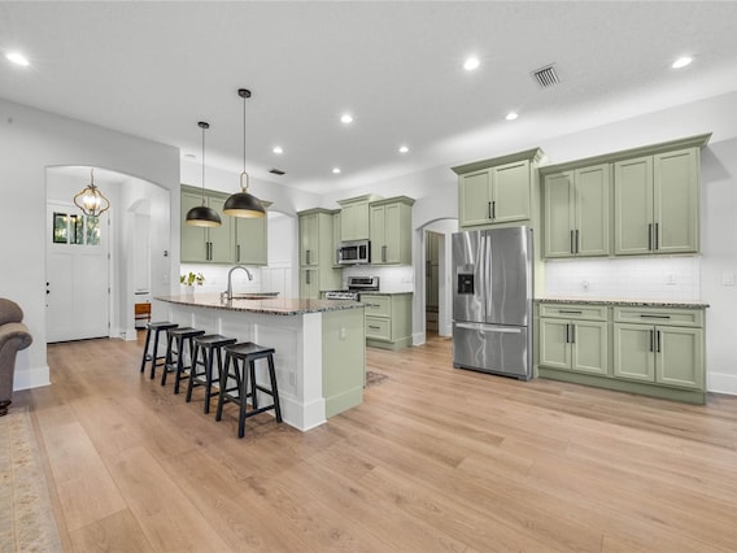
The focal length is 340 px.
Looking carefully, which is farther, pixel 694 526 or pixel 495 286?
pixel 495 286

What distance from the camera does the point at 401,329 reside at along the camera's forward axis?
5762mm

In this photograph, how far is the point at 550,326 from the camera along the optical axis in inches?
156

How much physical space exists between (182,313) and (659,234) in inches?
219

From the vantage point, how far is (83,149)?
13.4 feet

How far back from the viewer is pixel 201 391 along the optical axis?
12.0 feet

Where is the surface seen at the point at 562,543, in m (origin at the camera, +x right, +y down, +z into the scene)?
(0.89, 1.22, 1.57)

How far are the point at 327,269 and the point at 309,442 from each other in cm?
459

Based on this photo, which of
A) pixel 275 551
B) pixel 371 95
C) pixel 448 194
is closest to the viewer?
pixel 275 551

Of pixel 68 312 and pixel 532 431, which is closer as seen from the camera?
pixel 532 431

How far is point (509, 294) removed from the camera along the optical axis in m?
4.08

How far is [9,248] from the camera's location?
364 cm

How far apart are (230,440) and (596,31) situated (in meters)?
4.11

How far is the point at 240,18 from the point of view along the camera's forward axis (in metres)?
2.48

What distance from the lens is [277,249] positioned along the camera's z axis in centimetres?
853

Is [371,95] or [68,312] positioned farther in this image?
[68,312]

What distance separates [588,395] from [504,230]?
1.96 metres

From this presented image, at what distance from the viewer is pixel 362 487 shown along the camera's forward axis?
1.98 metres

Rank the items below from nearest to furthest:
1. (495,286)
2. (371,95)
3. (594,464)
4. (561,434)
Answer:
1. (594,464)
2. (561,434)
3. (371,95)
4. (495,286)

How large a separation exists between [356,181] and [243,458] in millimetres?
5416

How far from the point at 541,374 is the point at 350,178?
4.58 meters

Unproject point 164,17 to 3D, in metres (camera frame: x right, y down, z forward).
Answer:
(-1.47, -1.86, 2.48)

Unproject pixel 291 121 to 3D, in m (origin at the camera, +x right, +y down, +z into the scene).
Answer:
(-0.92, -1.85, 4.11)
